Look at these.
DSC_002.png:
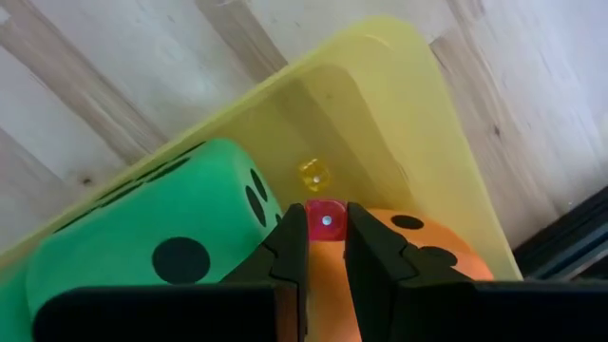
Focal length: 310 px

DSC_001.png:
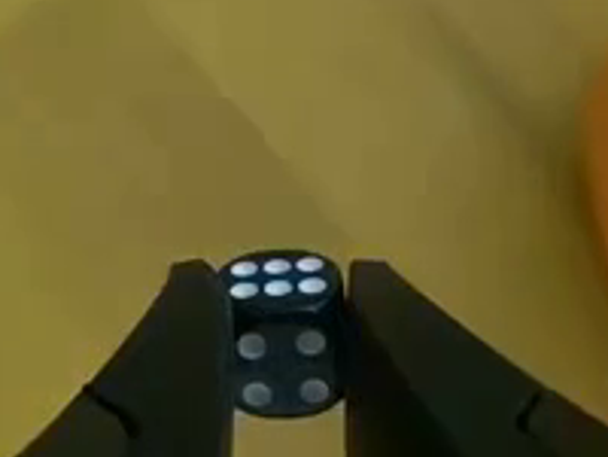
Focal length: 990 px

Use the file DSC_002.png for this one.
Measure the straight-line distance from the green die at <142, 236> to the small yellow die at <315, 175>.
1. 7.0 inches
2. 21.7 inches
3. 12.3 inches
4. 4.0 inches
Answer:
4
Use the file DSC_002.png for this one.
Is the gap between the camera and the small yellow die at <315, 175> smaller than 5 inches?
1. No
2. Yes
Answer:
1
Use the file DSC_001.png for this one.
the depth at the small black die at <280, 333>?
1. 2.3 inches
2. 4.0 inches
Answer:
2
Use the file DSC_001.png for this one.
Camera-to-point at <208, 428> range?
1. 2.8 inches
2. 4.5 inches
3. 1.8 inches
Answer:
1
